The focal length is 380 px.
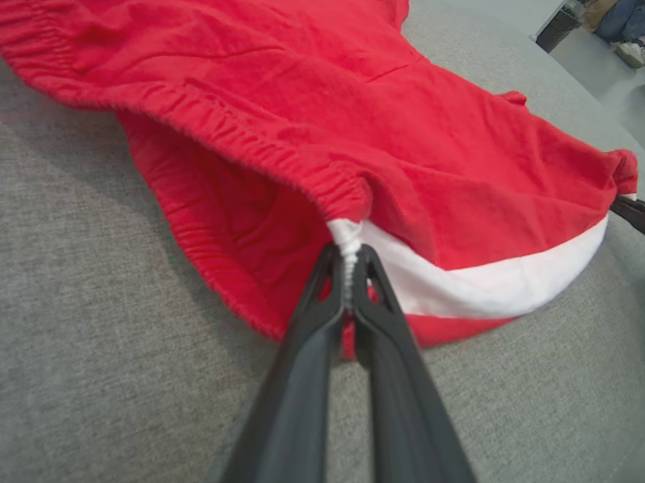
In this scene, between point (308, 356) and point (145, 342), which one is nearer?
point (308, 356)

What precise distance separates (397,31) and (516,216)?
0.544 feet

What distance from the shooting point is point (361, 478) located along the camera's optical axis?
11.9 centimetres

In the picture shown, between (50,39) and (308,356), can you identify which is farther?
(50,39)

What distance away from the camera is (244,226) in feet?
0.448

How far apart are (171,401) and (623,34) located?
3667mm

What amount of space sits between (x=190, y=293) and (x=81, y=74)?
8.5 centimetres

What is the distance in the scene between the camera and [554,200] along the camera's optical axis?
0.216 metres

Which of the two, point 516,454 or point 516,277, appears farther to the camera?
point 516,277

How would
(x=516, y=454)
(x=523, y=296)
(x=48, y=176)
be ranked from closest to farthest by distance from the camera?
(x=48, y=176), (x=516, y=454), (x=523, y=296)

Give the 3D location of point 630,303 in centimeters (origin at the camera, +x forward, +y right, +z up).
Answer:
(23.7, 20.5, -4.2)

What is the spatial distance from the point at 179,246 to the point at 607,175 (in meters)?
0.271

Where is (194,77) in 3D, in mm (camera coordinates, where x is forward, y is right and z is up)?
(136, -46, 60)

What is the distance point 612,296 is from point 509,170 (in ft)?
0.349

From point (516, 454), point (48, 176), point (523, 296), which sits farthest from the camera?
point (523, 296)

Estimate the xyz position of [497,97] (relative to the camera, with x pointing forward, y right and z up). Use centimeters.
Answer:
(24.4, 11.7, 9.7)

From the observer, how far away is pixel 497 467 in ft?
0.473

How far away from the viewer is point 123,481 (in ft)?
0.309

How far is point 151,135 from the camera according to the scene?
0.134 metres

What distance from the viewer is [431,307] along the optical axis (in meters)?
0.150

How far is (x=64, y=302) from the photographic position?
10.6 centimetres

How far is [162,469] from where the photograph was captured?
3.88 inches

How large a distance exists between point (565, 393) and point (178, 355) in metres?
0.179
